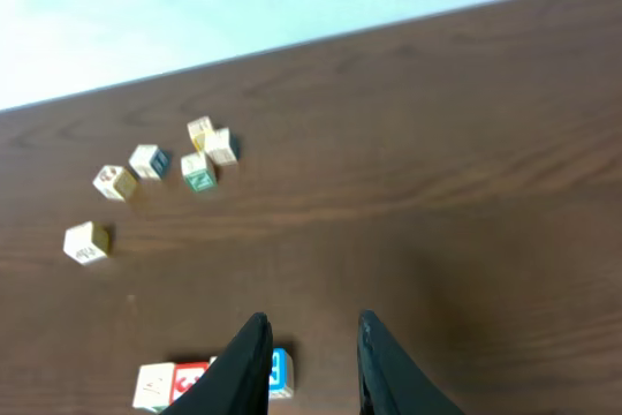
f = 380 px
Input: open gripper how much for the green-marked cube seen at x=198, y=172 (cm)? Answer in a sentence.
Output: My estimate is 3.5 cm.
Input: How far into the scene is the white block seen at x=85, y=236, counting from the camera (cm)? Answer in a sentence.
Output: That's 39.7 cm.
